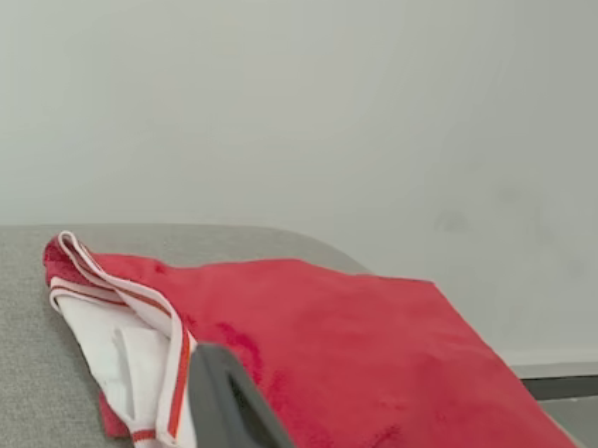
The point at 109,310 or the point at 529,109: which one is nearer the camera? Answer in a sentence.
The point at 109,310 is closer to the camera.
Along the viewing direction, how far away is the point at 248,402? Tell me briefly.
Looks like 3.8 in.
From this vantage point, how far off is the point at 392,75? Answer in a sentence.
It's roughly 29.7 in from the lens.
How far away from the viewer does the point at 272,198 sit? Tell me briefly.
Roughly 29.7 in.
